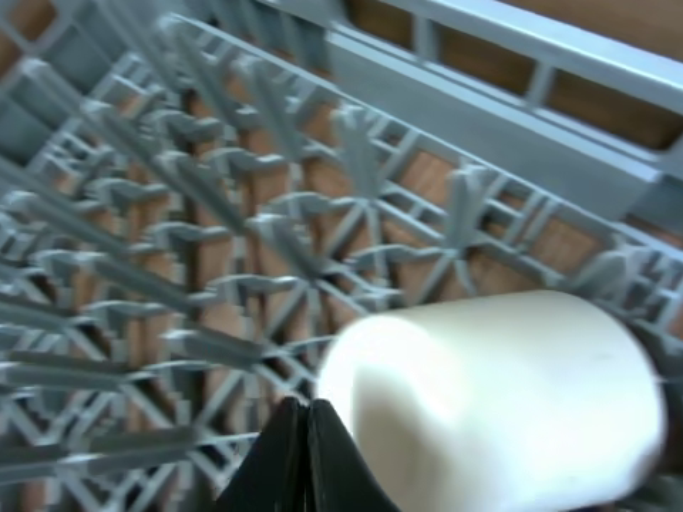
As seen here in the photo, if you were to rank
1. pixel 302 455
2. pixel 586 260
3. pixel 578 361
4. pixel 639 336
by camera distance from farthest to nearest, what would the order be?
pixel 586 260
pixel 639 336
pixel 578 361
pixel 302 455

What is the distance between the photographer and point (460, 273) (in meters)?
0.225

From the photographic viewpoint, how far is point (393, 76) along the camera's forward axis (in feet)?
0.745

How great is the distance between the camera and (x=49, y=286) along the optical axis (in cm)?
26.4

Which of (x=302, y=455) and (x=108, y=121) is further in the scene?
(x=108, y=121)

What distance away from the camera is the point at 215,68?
295 mm

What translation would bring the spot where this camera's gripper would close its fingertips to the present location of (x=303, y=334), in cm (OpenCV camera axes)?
(-1.1, 0.5, 13.3)

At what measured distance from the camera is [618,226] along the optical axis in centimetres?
22.2

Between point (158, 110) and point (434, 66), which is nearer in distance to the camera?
point (434, 66)

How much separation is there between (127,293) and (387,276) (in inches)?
5.51

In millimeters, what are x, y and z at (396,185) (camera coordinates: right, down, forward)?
(29, -37, 248)

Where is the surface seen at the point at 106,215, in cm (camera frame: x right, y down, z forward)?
(-14.5, -2.5, 27.2)

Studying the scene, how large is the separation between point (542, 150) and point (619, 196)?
0.121ft

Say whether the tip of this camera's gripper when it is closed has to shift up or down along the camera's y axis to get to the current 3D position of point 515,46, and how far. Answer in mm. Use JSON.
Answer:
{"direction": "up", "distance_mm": 111}

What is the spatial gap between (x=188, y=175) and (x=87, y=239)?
0.079m

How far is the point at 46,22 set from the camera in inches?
10.25

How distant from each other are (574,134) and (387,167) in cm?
8.9

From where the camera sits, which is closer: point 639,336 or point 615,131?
point 615,131

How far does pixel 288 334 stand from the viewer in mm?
230

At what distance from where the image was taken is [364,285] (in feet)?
0.746

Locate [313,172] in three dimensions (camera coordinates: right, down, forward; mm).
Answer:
(-16, -48, 268)

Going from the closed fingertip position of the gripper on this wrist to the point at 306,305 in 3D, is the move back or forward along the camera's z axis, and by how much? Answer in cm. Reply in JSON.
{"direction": "forward", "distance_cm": 13.8}

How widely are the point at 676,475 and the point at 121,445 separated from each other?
0.715ft

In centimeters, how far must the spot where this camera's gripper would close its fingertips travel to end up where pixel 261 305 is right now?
14.9

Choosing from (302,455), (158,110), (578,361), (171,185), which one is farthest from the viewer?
(158,110)

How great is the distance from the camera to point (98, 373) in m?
0.215

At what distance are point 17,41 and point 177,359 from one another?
208 mm
